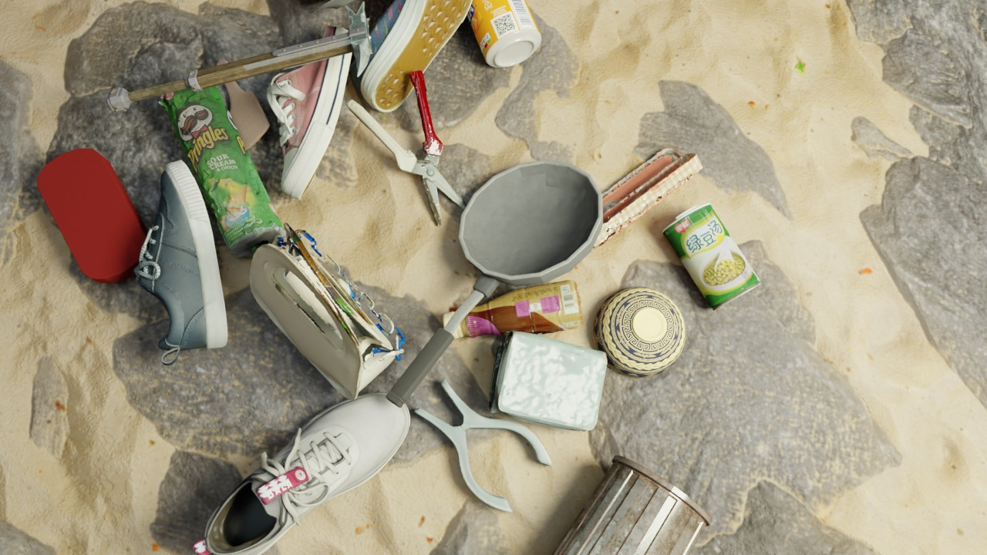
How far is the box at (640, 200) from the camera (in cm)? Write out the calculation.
Opposite edges: (594, 244), (701, 163)
Physical size parallel to the image plane: about 16.9 cm
Size in the image = sqrt((701 - 594)^2 + (244 - 163)^2) = 134 px
Focal length: about 710 px
Depth = focal length * physical size / size in the image = 710 * 16.9 / 134 = 89.5 cm
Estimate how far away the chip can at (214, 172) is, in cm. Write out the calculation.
Opposite edges: (175, 91), (251, 255)
Physical size parallel to the image plane: about 22.2 cm
Size in the image = sqrt((251 - 175)^2 + (255 - 91)^2) = 181 px
Depth = focal length * physical size / size in the image = 710 * 22.2 / 181 = 87.1 cm
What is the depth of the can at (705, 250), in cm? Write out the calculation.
Opposite edges: (684, 211), (739, 296)
Physical size parallel to the image plane: about 12.5 cm
Size in the image = sqrt((739 - 684)^2 + (296 - 211)^2) = 101 px
Depth = focal length * physical size / size in the image = 710 * 12.5 / 101 = 87.9 cm
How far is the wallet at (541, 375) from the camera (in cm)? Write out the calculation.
Opposite edges: (494, 371), (602, 391)
Physical size parallel to the image plane: about 12.9 cm
Size in the image = sqrt((602 - 494)^2 + (391 - 371)^2) = 110 px
Depth = focal length * physical size / size in the image = 710 * 12.9 / 110 = 83.3 cm
